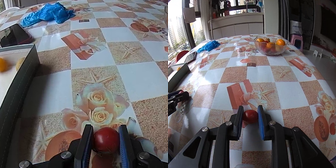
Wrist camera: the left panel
### What distance separates the black phone located at (13, 35) from the camera?
A. 29 cm
B. 21 cm
A. 29 cm

### What distance separates the red fruit located at (106, 140) from the camera?
A. 10 cm
B. 19 cm
A. 10 cm

### What distance separates the white tray located at (15, 94) from the camera?
A. 22 cm
B. 6 cm
C. 9 cm
D. 14 cm
D. 14 cm

### What distance separates the crumpled blue glove located at (47, 13) from the camera?
A. 54 cm
B. 34 cm
C. 86 cm
D. 21 cm
B. 34 cm

